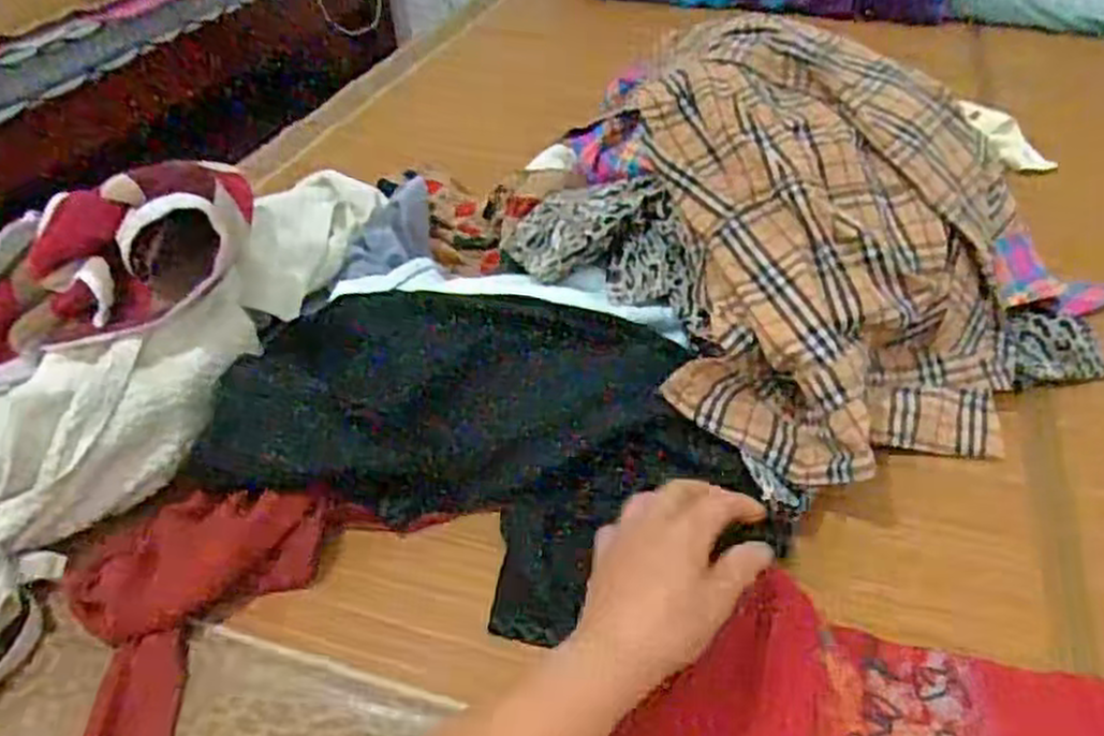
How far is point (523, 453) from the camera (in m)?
0.57
